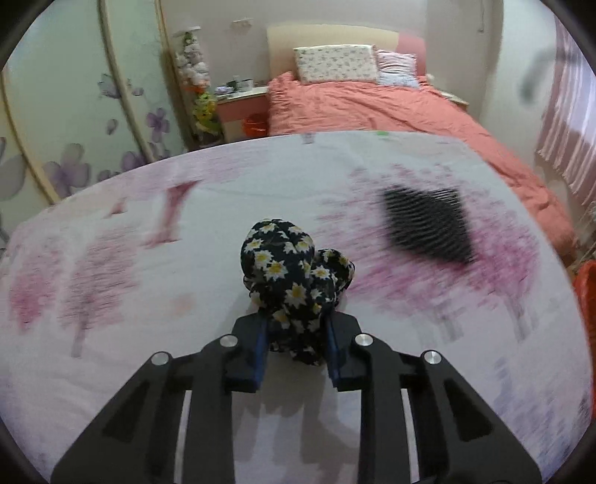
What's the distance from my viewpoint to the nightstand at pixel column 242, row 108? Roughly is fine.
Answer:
Looks like 1515 mm.
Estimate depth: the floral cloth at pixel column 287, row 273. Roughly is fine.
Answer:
The depth is 94 mm.
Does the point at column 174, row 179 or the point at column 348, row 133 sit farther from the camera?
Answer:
Probably the point at column 348, row 133.
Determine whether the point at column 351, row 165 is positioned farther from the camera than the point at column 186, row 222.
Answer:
yes
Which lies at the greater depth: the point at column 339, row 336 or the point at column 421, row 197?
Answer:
It would be the point at column 421, row 197.
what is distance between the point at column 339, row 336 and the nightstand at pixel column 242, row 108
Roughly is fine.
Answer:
Roughly 1846 mm in a straight line.
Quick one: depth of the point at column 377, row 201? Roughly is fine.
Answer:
191 mm from the camera.
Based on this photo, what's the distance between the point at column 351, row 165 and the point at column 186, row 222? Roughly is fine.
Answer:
Straight line: 175 mm.
